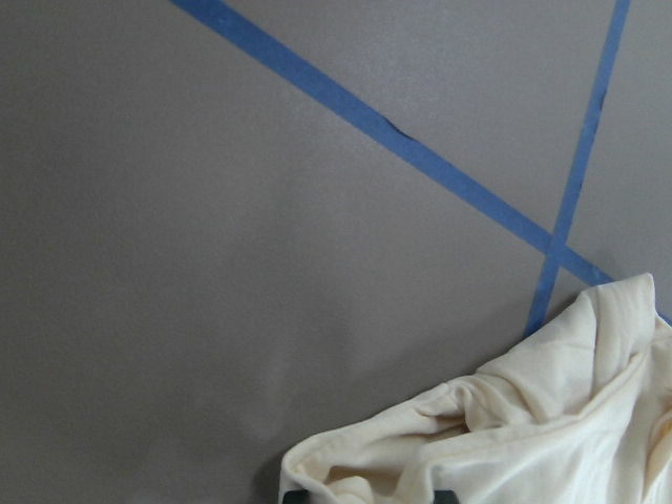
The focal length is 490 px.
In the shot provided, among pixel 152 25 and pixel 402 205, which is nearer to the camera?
pixel 152 25

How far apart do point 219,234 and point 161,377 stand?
1.73 inches

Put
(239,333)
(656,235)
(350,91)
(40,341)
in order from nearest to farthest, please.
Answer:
(40,341) < (239,333) < (350,91) < (656,235)

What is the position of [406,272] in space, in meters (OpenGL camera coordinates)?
(0.025, -0.006, -0.177)

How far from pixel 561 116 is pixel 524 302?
0.09 meters

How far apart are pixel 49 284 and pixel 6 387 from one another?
0.089 ft

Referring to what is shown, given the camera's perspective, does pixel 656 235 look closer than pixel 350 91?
No

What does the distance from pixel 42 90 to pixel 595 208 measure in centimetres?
22.8

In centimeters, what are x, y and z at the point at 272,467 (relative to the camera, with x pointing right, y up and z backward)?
(-2.0, -6.6, -15.2)

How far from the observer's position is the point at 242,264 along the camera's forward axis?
5.85 inches

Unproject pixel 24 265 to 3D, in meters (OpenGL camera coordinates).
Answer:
(-0.079, -0.003, -0.123)

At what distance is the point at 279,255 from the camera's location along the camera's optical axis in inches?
6.05

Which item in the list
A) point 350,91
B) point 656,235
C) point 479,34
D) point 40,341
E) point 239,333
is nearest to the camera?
point 40,341

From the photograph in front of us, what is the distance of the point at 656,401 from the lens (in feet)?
0.73

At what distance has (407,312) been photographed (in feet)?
0.58

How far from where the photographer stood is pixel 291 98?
0.16 metres

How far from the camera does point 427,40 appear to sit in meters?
0.19

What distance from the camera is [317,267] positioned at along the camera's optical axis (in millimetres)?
160

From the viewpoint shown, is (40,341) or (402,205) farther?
(402,205)

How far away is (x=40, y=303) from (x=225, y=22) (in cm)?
9.7

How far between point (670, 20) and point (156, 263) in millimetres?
302

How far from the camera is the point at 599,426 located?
0.19 meters

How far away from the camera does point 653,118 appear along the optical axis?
25.9 centimetres
